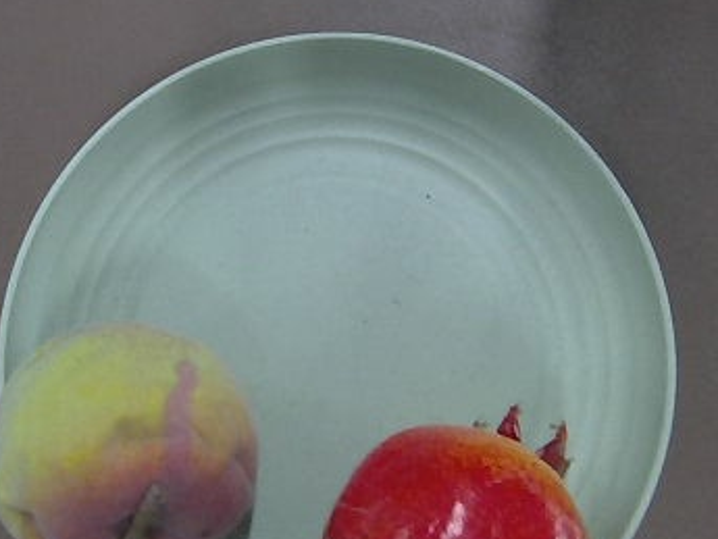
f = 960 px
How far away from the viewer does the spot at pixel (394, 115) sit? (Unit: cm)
35.3 cm
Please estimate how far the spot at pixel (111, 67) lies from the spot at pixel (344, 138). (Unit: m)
0.098 m
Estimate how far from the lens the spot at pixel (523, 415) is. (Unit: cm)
34.1 cm
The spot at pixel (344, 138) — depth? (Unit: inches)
14.0 in
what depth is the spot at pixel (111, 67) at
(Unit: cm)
37.1 cm
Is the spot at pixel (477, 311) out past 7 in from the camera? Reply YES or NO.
YES
